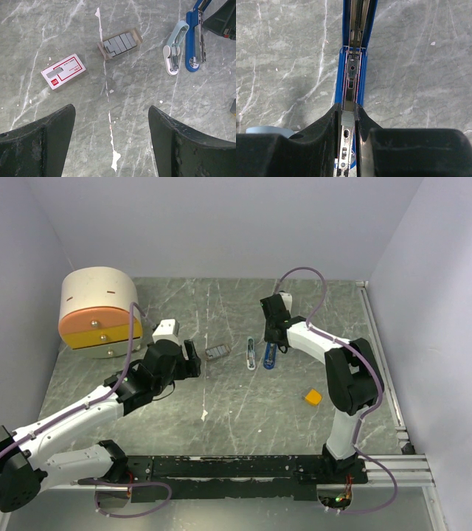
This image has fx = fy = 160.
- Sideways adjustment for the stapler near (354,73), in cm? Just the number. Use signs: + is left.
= -0.6
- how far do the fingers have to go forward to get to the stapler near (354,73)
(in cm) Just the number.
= 3.5
